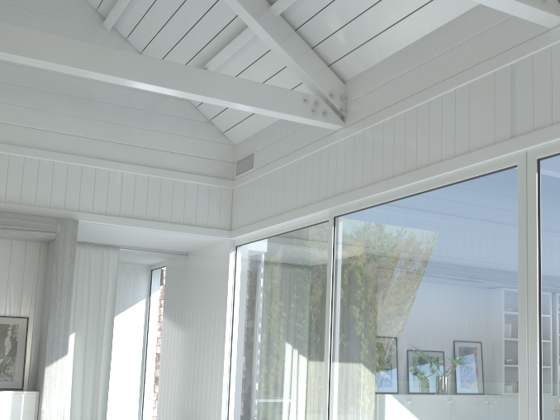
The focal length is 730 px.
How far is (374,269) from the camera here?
548 cm

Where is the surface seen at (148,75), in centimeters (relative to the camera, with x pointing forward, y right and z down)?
(536, -95, -96)

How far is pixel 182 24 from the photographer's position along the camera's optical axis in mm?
6954

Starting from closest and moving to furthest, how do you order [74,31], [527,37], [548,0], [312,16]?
1. [548,0]
2. [527,37]
3. [312,16]
4. [74,31]

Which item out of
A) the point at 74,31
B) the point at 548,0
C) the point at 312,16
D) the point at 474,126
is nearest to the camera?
the point at 548,0

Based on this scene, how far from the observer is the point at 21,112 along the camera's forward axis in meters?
7.17

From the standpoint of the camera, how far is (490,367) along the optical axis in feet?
14.0

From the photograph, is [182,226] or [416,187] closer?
[416,187]

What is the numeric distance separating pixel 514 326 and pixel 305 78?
9.27ft

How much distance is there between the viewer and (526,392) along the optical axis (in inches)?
156

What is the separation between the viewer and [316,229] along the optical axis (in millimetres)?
6438

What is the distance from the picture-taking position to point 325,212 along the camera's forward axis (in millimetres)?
6238

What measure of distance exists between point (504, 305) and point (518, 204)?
0.60 metres

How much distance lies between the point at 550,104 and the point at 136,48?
16.1 ft

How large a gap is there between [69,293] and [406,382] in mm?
3573

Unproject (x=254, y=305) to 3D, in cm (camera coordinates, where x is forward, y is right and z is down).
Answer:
(738, -26, 97)

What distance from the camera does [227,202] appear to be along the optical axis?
8026 millimetres

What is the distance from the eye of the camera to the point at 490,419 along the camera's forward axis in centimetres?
420

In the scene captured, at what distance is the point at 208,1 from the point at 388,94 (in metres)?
1.93

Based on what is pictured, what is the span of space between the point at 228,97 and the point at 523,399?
3077mm

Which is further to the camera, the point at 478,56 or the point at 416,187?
the point at 416,187

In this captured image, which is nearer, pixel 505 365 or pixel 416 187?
pixel 505 365

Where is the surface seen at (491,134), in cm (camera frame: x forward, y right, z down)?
(449, 131, -46)
